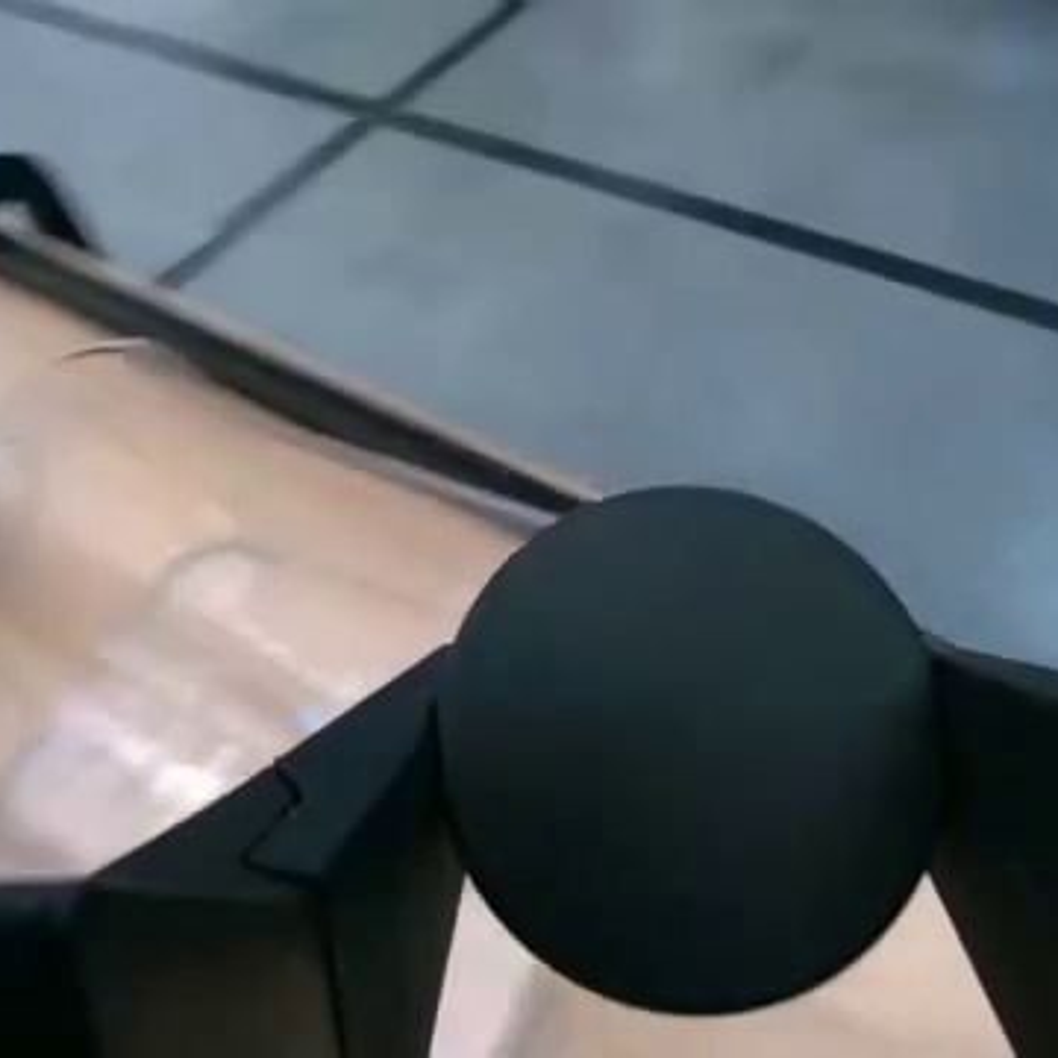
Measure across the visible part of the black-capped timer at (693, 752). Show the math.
Physical size ≈ 4.4 cm
Opposite edges: (442, 752), (938, 752)
Size in pixels = 938 − 442 = 496 px
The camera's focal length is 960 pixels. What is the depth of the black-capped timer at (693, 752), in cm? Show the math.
Depth = focal length × physical size / size in pixels = 960 × 4.4 / 496 = 8.5 cm
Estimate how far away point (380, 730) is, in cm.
8.1
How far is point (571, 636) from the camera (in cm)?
8.6
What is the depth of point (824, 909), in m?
0.079
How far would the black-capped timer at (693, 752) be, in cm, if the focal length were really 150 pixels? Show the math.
Depth = focal length × physical size / size in pixels = 150 × 4.4 / 496 = 1.3 cm
